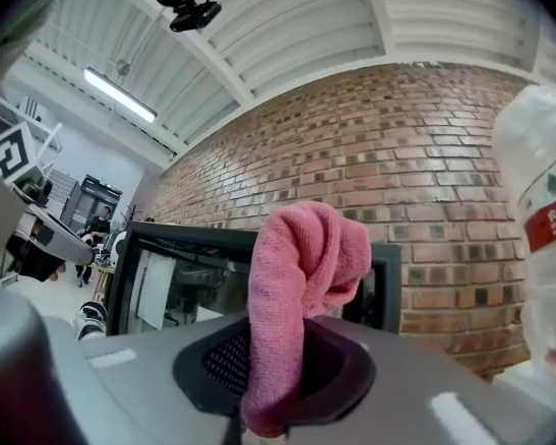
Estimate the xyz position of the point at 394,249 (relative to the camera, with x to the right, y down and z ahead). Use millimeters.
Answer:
(99, 21, 111)

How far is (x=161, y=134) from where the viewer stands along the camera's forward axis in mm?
2009

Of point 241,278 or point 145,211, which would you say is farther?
point 145,211

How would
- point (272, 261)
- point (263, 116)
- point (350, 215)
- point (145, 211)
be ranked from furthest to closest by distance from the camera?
point (145, 211), point (263, 116), point (350, 215), point (272, 261)

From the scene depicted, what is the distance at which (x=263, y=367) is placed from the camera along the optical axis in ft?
0.20

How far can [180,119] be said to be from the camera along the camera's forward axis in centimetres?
188.3

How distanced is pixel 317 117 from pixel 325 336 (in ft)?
3.16

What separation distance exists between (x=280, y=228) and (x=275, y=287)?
0.108ft

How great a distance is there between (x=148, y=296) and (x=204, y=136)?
82.87 inches

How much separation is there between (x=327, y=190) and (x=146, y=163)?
3284 millimetres

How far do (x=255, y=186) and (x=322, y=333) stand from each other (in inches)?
29.70

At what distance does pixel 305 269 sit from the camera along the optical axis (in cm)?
8.5

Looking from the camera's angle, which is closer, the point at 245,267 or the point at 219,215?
the point at 245,267

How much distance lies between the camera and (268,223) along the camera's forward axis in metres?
0.09

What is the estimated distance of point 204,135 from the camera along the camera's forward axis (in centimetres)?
175.7

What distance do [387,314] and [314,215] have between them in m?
0.10

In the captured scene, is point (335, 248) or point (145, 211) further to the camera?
point (145, 211)

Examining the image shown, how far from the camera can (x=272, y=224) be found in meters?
0.09

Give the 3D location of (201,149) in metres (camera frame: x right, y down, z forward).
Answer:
(-0.851, -0.827, 1.557)

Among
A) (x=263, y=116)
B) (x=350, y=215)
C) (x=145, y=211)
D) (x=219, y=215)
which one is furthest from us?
(x=145, y=211)

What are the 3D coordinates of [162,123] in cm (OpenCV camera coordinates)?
(-185.9, -163.7, 192.9)

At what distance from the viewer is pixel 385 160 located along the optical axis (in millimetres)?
473

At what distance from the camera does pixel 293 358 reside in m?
0.06
